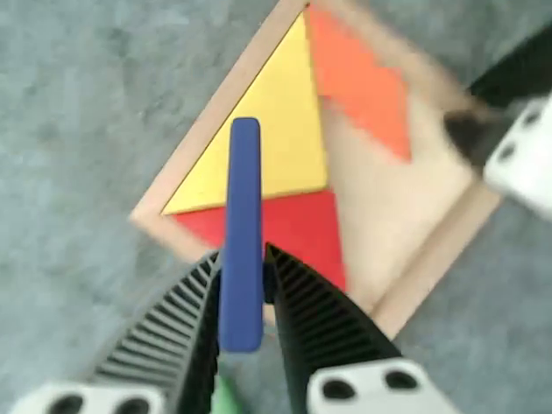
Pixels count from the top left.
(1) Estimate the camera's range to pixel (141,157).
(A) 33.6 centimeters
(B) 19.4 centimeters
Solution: (B) 19.4 centimeters
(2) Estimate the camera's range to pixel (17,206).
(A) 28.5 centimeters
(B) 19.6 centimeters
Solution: (B) 19.6 centimeters
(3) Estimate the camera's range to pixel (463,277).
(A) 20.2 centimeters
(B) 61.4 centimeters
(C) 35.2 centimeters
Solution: (A) 20.2 centimeters
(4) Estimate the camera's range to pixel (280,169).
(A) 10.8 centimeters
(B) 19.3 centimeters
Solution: (B) 19.3 centimeters
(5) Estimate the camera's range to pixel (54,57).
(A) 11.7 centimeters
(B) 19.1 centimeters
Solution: (B) 19.1 centimeters
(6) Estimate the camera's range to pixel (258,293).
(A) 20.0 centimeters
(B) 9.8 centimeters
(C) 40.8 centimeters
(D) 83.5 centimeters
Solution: (B) 9.8 centimeters
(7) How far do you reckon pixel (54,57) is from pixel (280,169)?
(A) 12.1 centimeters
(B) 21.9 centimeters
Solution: (A) 12.1 centimeters
